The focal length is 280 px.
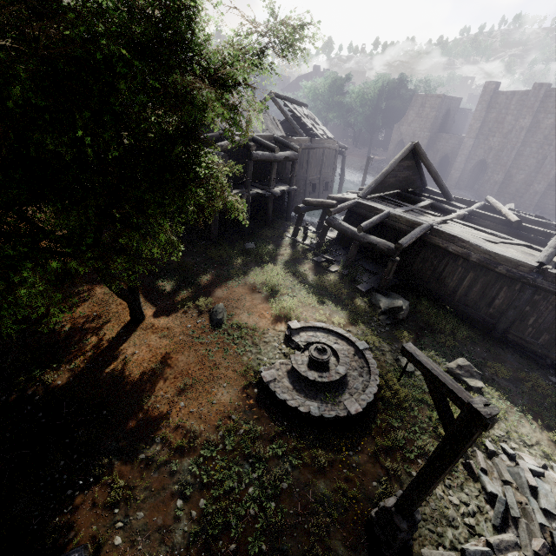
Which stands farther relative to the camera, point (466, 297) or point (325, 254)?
point (325, 254)

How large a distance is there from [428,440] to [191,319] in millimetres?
9208

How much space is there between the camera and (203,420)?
8.03 m

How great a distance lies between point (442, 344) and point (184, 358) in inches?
419

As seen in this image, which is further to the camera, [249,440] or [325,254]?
[325,254]

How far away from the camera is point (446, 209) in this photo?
57.1ft

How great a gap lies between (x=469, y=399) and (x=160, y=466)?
709 cm

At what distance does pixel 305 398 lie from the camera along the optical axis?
866cm

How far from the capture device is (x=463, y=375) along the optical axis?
1038 centimetres

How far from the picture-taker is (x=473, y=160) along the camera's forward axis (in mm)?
36250

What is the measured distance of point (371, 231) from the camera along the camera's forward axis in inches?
646

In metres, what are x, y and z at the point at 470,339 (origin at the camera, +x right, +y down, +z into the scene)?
(8.60, 2.74, 12.43)

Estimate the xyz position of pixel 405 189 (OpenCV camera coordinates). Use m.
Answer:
(9.29, -6.43, 20.28)

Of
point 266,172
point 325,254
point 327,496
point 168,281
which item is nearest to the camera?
point 327,496

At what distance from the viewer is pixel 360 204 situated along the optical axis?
16.6 m

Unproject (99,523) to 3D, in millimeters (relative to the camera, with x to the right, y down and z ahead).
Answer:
(-3826, 5259, 5957)

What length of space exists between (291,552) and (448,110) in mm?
51028

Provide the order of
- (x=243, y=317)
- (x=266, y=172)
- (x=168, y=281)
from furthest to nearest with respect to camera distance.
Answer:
(x=266, y=172) > (x=168, y=281) > (x=243, y=317)

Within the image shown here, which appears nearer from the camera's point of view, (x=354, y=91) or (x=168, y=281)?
(x=168, y=281)

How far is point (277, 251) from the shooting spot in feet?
55.6

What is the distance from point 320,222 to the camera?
64.5 feet

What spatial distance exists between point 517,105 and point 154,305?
4325 cm

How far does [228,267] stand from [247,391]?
7.53 meters
